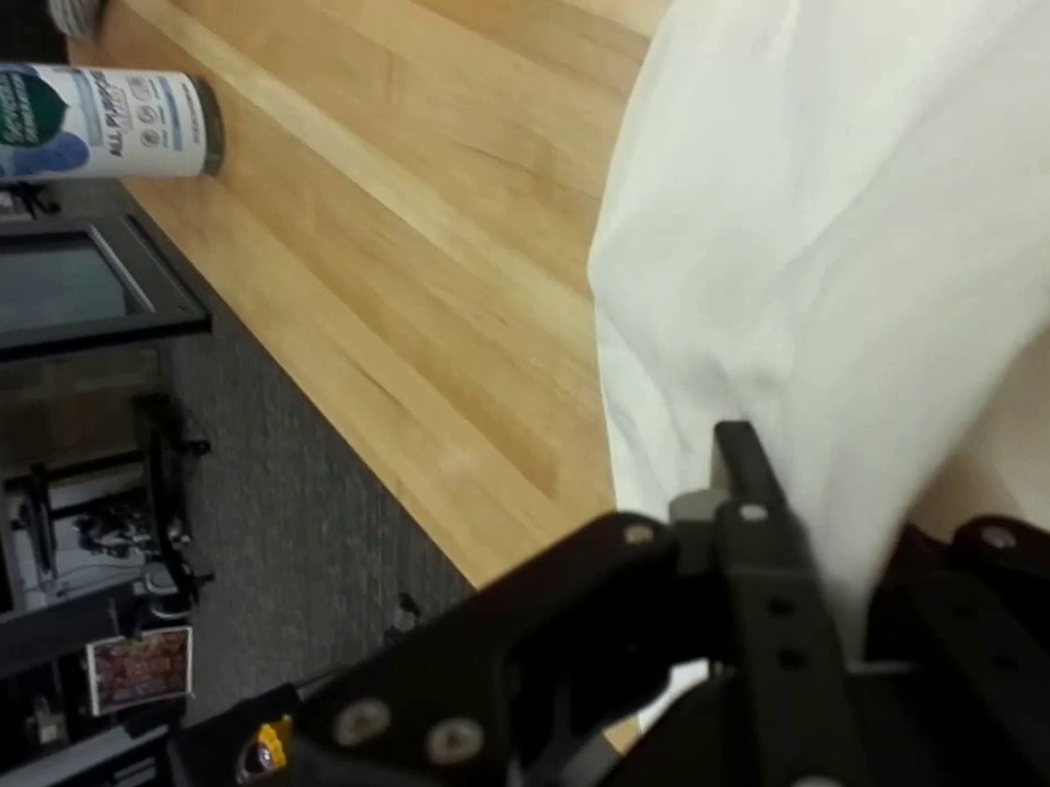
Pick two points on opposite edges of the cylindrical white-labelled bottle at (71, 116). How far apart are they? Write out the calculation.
True span: about 7.0 cm
Edge pixels: (71, 67), (71, 179)
Span in the image = 179 - 67 = 112 px
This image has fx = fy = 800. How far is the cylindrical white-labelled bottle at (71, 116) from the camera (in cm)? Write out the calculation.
Depth = focal length * true span / span in the image = 800 * 7.0 / 112 = 50.0 cm
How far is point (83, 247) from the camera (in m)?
3.643
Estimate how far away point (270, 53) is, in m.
0.499
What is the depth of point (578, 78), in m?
0.322
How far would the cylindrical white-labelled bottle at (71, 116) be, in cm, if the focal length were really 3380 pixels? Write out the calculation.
Depth = focal length * true span / span in the image = 3380 * 7.0 / 112 = 211.2 cm
